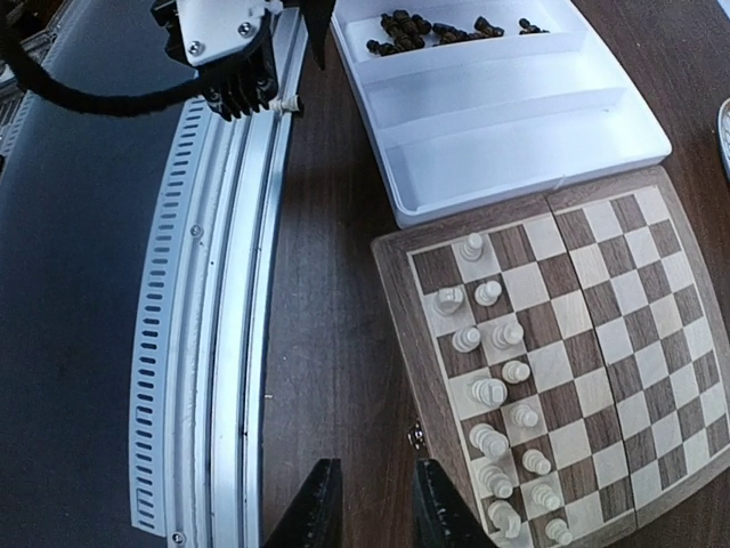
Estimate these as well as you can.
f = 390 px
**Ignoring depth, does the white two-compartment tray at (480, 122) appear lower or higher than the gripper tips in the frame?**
Higher

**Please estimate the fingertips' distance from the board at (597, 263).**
Roughly 25.4cm

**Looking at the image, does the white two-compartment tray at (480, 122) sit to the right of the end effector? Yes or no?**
Yes

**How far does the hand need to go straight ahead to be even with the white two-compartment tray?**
Roughly 28.3cm

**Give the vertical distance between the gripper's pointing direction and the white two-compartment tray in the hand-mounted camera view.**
Up 8.0cm

